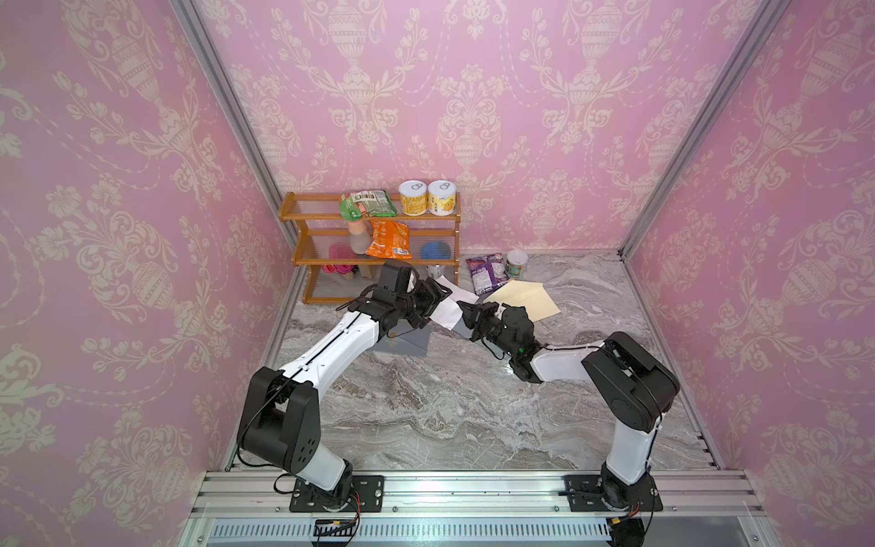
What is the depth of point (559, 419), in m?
0.860
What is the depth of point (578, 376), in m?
0.603
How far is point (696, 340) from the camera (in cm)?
93.3
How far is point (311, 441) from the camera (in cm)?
47.1
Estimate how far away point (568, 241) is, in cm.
123.6
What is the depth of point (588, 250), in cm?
126.2
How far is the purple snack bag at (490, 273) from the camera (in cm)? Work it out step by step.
Endpoints: (472, 277), (507, 269)
Real size ≈ 12.6 cm
Apparent size = sqrt((507 - 472)^2 + (277 - 269)^2) = 36 px
Focal length ≈ 340 px
Distance = focal length * real size / apparent size = 340 * 12.6 / 36 = 119.0 cm
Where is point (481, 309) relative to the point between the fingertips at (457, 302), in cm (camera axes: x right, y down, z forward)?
5.2, 1.1, -9.1
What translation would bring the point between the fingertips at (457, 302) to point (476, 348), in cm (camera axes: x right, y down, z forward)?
5.8, 13.8, 9.3
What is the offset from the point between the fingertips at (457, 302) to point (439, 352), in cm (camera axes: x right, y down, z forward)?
-5.1, 14.9, 8.5
